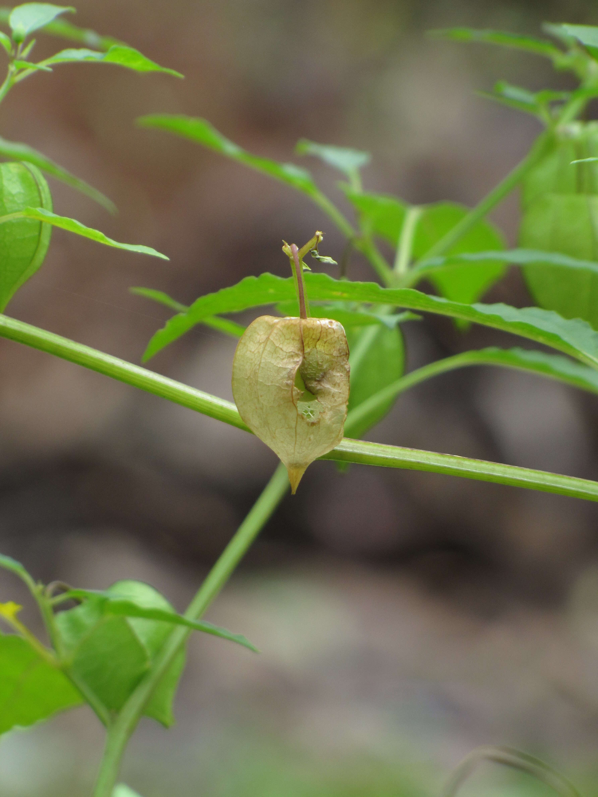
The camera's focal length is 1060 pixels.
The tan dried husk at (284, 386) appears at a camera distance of 17.7 cm.
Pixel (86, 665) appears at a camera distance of 22.6 cm.
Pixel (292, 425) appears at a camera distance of 17.7 cm.
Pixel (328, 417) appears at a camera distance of 17.6 cm.
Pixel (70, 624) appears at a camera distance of 22.9 cm.
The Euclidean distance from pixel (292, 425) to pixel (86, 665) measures 8.5 cm.
